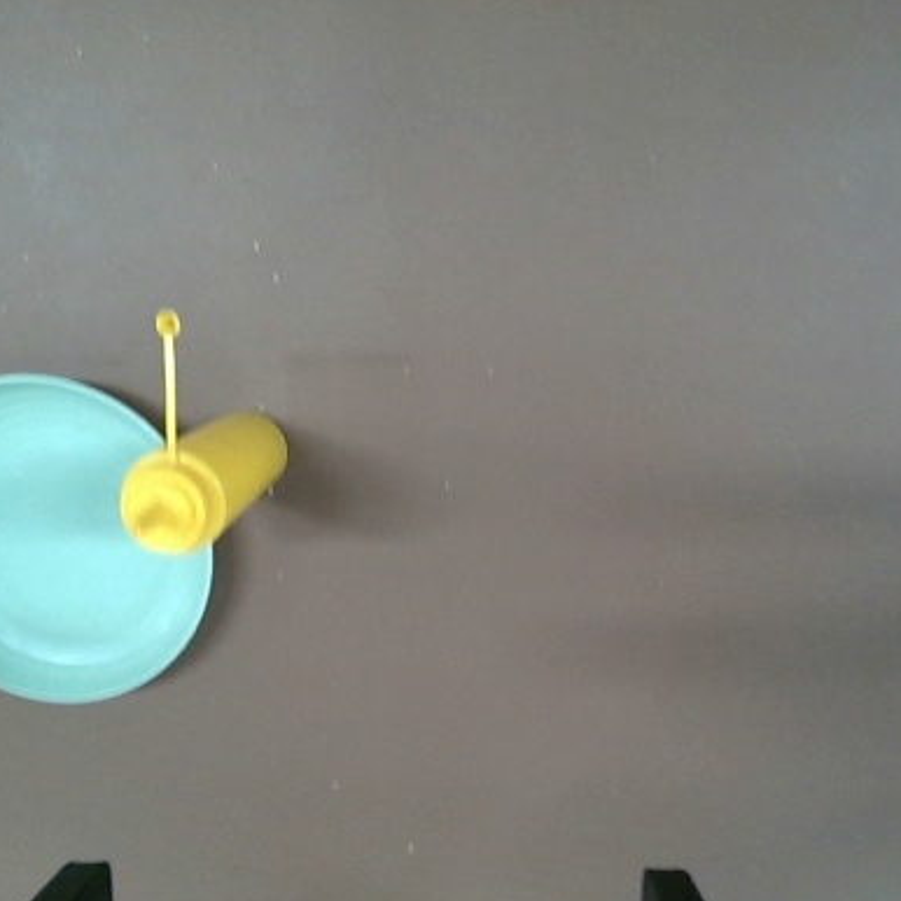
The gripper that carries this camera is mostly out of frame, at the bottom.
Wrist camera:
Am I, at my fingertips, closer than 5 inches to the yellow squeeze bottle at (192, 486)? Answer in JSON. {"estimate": false}
